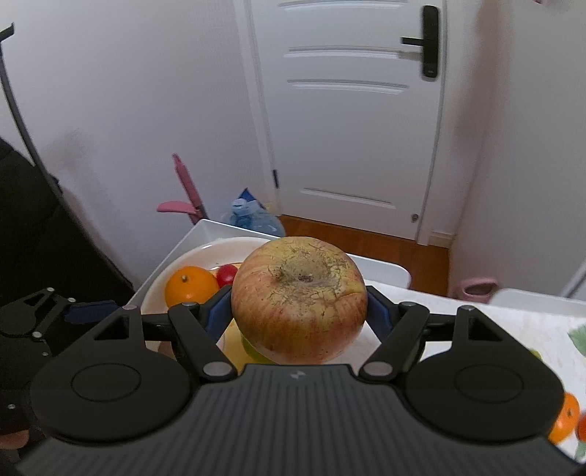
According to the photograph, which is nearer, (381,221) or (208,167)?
(208,167)

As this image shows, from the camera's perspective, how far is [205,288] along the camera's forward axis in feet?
0.84

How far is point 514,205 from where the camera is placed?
0.53 metres

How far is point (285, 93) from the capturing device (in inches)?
42.24

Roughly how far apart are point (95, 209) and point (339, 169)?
1.00 meters

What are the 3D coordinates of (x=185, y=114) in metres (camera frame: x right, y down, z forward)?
(-0.377, -0.377, 0.828)

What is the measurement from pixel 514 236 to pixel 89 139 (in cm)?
108.2

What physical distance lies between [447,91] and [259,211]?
0.82 metres

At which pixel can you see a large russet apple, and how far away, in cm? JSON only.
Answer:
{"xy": [299, 298], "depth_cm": 10.3}

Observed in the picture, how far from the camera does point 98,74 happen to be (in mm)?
480

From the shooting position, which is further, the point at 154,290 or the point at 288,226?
the point at 288,226

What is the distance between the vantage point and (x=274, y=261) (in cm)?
11.8

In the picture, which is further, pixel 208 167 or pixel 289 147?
pixel 289 147

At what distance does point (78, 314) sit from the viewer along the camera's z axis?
0.17m

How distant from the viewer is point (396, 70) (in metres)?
0.84

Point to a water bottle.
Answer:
[253, 216]

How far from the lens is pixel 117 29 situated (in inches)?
18.50

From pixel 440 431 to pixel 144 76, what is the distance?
889 millimetres

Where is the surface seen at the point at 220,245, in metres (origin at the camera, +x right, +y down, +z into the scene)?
(-0.092, 0.025, 0.321)
